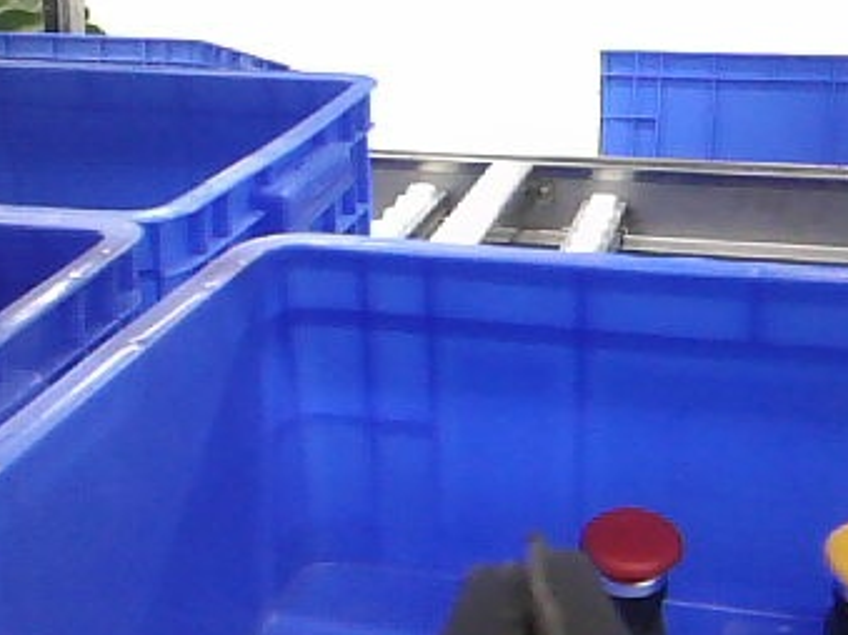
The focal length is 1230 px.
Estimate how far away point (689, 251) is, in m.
1.179
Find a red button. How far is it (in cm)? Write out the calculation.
Location: (631, 543)
Endpoints: (581, 545), (681, 545)
Apparent span = 681 - 581 = 100 px
Actual span ≈ 3.7 cm
Depth = focal length * actual span / apparent span = 1230 * 3.7 / 100 = 45.5 cm
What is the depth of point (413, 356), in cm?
52.1
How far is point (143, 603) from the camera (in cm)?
43.1
